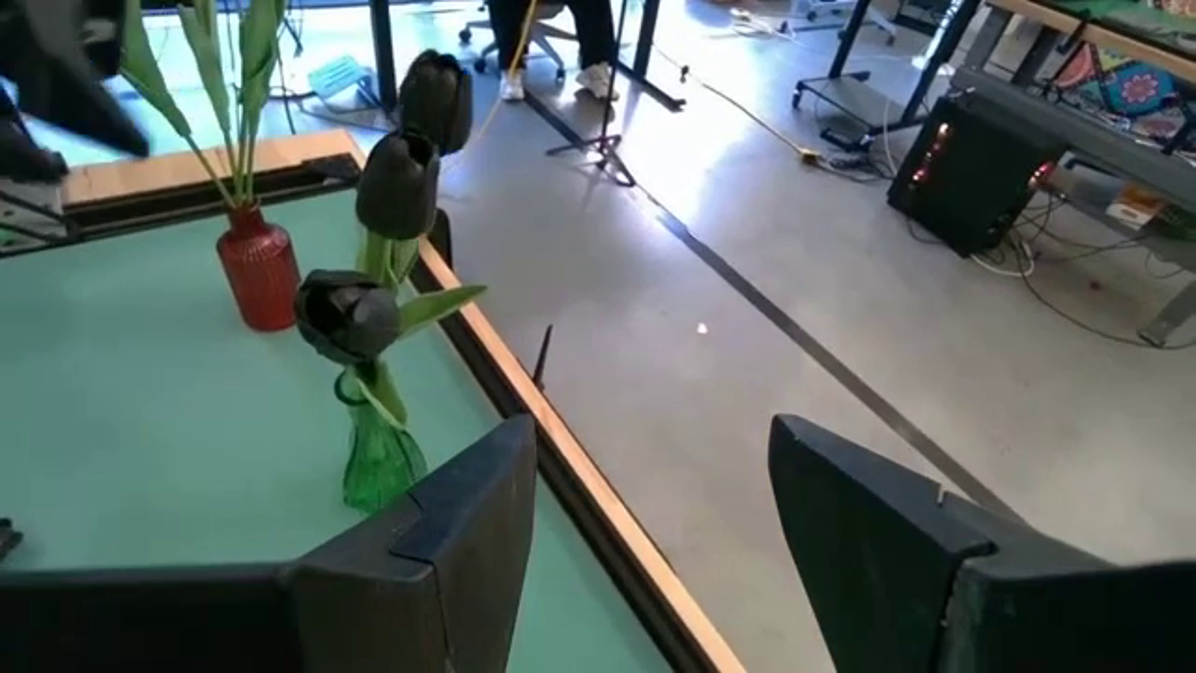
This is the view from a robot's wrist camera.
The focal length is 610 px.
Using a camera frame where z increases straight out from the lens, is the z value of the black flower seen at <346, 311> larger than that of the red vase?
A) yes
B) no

B)

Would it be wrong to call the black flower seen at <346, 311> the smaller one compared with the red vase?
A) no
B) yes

A)

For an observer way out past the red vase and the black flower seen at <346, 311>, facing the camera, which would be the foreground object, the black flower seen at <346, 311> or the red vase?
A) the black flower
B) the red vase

B)

